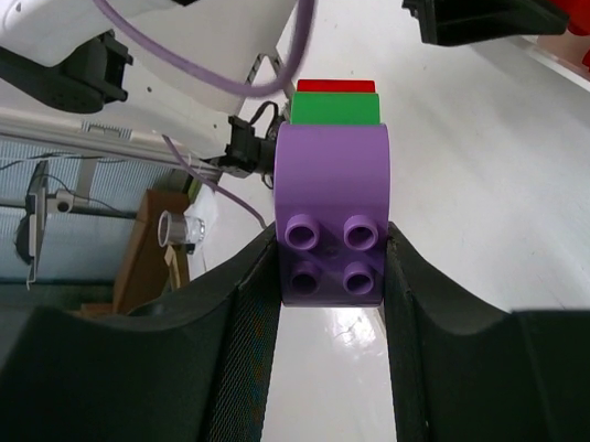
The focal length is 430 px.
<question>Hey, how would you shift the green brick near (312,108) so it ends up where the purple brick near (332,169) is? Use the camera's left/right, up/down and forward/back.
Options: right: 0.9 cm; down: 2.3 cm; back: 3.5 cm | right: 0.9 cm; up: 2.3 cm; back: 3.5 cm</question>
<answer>right: 0.9 cm; down: 2.3 cm; back: 3.5 cm</answer>
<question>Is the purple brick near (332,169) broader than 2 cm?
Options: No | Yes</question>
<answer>Yes</answer>
